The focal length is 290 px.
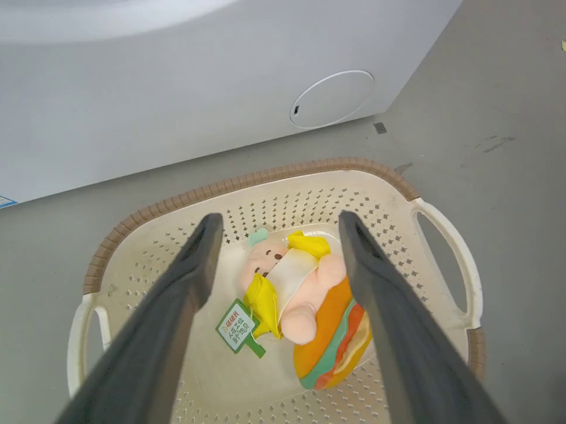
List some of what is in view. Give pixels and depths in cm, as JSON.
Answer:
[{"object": "plush laundry", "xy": [296, 294], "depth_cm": 30.2}, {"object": "basket", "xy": [244, 179], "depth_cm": 25.8}]

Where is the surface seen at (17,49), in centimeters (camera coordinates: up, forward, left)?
(11.1, 18.5, 18.1)

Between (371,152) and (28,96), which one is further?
(371,152)

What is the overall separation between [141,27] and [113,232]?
0.159 m

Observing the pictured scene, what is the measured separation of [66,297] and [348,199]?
14.56 inches

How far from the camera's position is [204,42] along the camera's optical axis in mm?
225

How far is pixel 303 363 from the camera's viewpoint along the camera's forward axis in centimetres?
28.3

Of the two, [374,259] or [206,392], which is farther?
[206,392]

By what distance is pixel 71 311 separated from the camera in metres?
0.356

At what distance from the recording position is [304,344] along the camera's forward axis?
285 mm

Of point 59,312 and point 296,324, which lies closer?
point 296,324

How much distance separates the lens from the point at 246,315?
305 millimetres

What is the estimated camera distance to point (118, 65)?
221 millimetres

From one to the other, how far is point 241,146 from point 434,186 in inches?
12.07

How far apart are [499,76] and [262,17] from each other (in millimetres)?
547

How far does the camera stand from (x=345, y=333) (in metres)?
0.276

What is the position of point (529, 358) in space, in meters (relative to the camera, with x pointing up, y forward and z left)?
(-0.199, 0.372, -0.333)

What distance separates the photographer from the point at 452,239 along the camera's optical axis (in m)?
0.233
